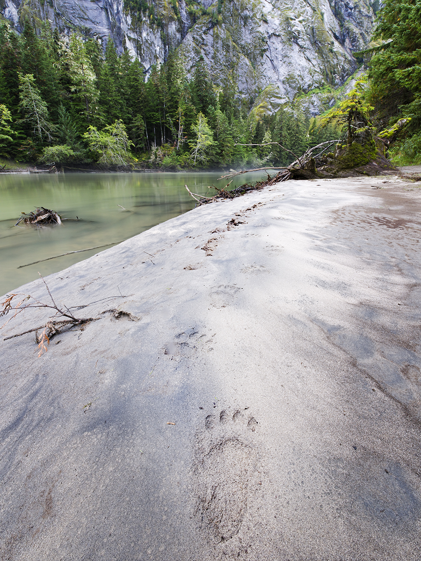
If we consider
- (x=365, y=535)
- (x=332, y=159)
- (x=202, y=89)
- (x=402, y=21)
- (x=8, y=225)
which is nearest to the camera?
(x=365, y=535)

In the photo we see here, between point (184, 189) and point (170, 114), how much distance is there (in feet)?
95.7

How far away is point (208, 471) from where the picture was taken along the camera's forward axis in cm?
69

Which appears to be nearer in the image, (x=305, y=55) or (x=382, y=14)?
(x=382, y=14)

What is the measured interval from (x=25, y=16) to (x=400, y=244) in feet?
296

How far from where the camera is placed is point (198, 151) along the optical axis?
33.3 m

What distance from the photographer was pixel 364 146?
23.5ft

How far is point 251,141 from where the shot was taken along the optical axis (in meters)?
46.9

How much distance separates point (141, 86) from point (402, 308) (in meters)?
44.4

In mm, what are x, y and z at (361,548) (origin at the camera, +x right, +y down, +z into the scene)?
(335, 592, 544)

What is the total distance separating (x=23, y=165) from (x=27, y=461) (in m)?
33.4

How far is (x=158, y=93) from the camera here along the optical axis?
115ft

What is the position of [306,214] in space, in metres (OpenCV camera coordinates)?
(1.20, -0.83, 3.08)

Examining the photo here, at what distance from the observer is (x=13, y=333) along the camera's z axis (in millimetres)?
1778

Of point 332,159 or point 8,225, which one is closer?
point 8,225

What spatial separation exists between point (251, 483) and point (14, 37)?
46.2 m

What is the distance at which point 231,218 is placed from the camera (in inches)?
140

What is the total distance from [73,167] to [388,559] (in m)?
33.0

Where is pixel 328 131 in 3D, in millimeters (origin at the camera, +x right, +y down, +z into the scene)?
(24064, -30570, 50344)

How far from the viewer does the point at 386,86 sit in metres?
10.4

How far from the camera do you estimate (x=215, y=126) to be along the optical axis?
38.1 metres

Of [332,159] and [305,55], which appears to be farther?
[305,55]

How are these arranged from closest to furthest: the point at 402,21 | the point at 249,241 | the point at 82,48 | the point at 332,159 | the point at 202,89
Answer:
1. the point at 249,241
2. the point at 332,159
3. the point at 402,21
4. the point at 82,48
5. the point at 202,89
